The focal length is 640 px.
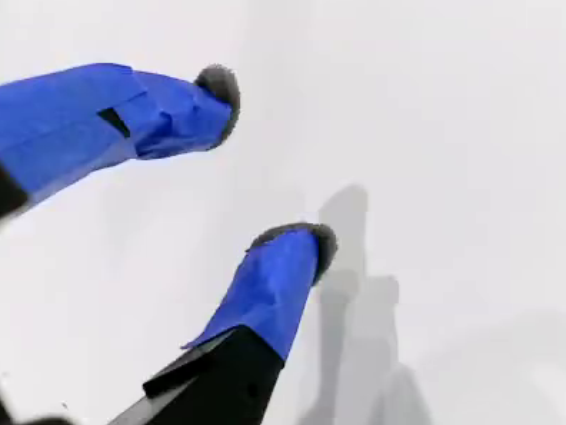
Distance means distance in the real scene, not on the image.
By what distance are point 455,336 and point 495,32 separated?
74 mm

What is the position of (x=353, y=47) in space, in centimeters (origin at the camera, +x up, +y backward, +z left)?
(4.9, -18.9, -2.1)

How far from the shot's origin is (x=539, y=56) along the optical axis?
14.2 cm

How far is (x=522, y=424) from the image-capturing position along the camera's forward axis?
133 mm

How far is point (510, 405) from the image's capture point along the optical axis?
13.5 cm

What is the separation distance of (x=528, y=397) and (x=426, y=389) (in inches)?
1.01

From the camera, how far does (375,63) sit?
181 millimetres

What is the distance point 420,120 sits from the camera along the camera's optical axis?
16.5 cm

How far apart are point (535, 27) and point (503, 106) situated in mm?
20

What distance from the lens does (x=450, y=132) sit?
15.7 centimetres

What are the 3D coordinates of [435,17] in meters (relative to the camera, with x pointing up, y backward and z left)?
(0.052, -0.167, -0.041)

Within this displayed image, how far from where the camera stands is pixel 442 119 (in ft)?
0.53

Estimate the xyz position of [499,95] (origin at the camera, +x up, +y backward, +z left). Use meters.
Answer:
(0.028, -0.149, -0.052)

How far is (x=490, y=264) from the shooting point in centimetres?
14.3

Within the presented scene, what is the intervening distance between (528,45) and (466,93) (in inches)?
0.75

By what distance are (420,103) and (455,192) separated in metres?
0.03

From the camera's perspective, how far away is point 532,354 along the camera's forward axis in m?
0.13
